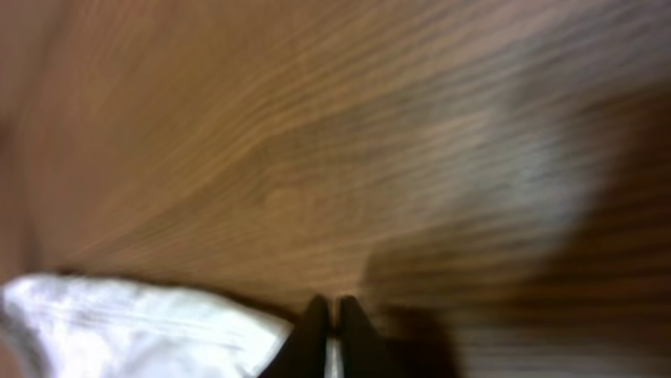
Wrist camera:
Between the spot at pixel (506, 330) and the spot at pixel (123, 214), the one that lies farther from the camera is the spot at pixel (123, 214).
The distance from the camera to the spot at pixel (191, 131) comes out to 174 mm.
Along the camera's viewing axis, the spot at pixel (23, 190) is 371 mm out.
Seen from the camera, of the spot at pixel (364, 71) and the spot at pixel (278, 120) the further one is the spot at pixel (278, 120).
